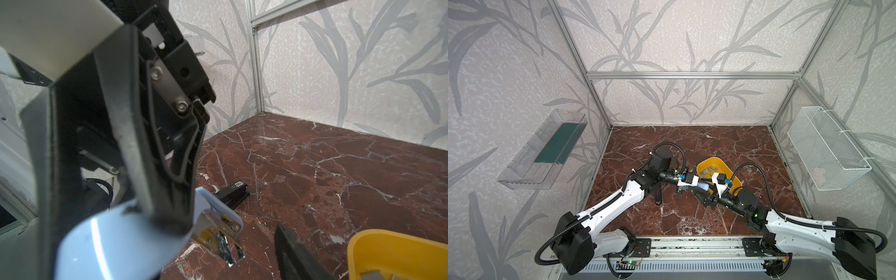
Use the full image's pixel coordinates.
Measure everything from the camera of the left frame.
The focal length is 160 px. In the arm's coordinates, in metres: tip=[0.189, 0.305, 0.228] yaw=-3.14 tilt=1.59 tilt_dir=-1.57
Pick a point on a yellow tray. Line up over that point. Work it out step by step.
Yellow tray: pixel (388, 245)
Where the gripper would land: (216, 231)
Gap right in the picture ≈ 0.195 m
Gap up in the picture ≈ 0.070 m, ignoring height (the point only appears below the landing spot because of the viewpoint)
Picture right, in the arm's axes = (cos(yaw), sin(yaw)) = (cos(-3.14), sin(-3.14)) = (-1.000, -0.002)
Picture up, in the arm's axes = (-sin(yaw), cos(yaw)) = (0.002, -1.000)
Move = gap right × picture right + gap up × picture up = 0.195 × (-1.000, -0.002) + 0.070 × (0.002, -1.000) = (-0.195, -0.070) m
Goal = tip + move = (0.189, 0.305) + (-0.195, -0.070) = (-0.006, 0.235) m
Distance to move = √((-0.195)² + (-0.070)²) = 0.207 m
Lined up before the move (within 0.02 m)? 0.207 ≥ 0.02, so no
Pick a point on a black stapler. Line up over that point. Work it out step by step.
Black stapler: pixel (234, 194)
Where the gripper would land: (216, 231)
Gap right in the picture ≈ -0.003 m
Gap up in the picture ≈ 0.219 m
Picture right, in the arm's axes = (cos(yaw), sin(yaw)) = (cos(-3.14), sin(-3.14)) = (-1.000, -0.002)
Picture up, in the arm's axes = (-sin(yaw), cos(yaw)) = (0.002, -1.000)
Move = gap right × picture right + gap up × picture up = -0.003 × (-1.000, -0.002) + 0.219 × (0.002, -1.000) = (0.003, -0.219) m
Goal = tip + move = (0.189, 0.305) + (0.003, -0.219) = (0.192, 0.086) m
Distance to move = √(0.003² + (-0.219)²) = 0.219 m
Lined up before the move (within 0.02 m)? 0.219 ≥ 0.02, so no
